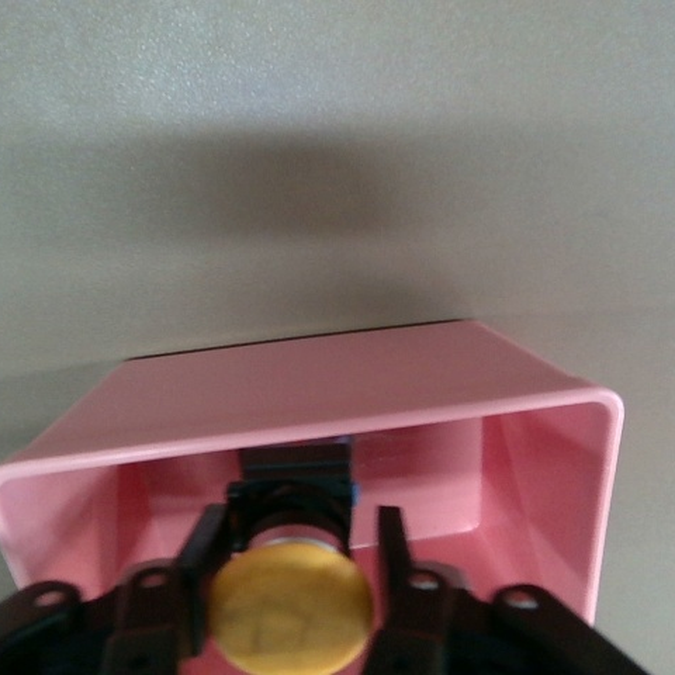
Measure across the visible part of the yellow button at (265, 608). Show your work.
Actual size ≈ 3.6 cm
Edges: (208, 608), (371, 608)
Size in pixels = 371 - 208 = 163 px
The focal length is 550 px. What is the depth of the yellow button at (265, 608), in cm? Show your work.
Depth = focal length · actual size / size in pixels = 550 · 3.6 / 163 = 12.1 cm
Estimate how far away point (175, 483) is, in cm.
19.8
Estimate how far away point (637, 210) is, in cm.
18.3
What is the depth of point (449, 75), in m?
0.160
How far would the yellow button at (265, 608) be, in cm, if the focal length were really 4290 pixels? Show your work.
Depth = focal length · actual size / size in pixels = 4290 · 3.6 / 163 = 94.7 cm
